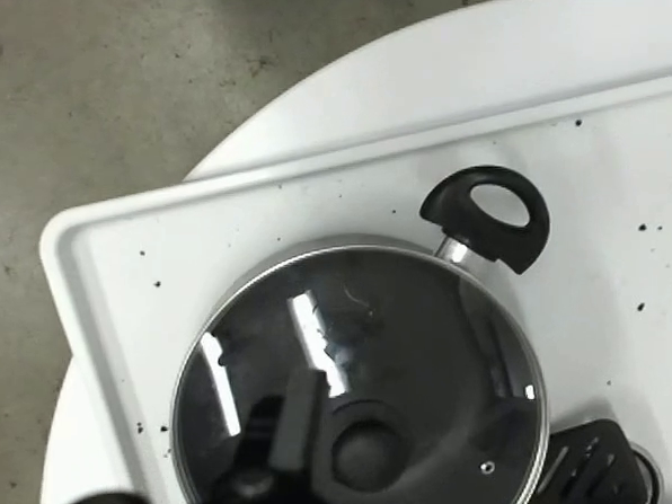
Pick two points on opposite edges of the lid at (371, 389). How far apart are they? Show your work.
Real size ≈ 25.2 cm
Edge pixels: (194, 349), (544, 429)
Size in the image = √((544 - 194)² + (429 - 349)²) = 359 px
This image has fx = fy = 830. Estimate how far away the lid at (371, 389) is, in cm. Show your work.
Depth = focal length × real size / size in the image = 830 × 25.2 / 359 = 58.3 cm
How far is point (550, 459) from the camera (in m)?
0.664
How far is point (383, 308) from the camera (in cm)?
58.8
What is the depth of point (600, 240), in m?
0.645
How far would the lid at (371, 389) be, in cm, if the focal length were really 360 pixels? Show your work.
Depth = focal length × real size / size in the image = 360 × 25.2 / 359 = 25.3 cm
